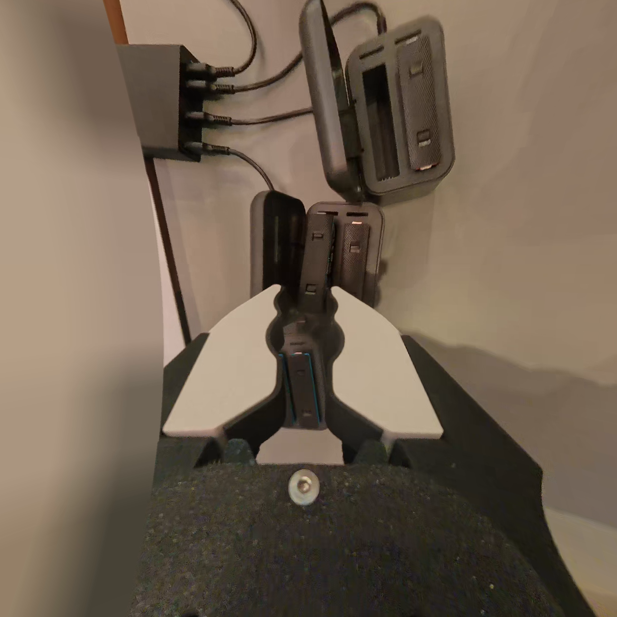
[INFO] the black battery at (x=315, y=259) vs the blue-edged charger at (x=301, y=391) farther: The blue-edged charger.
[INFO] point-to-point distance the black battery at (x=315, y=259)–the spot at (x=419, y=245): 3.6 inches.
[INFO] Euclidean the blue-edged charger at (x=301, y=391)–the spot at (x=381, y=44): 8.0 inches.
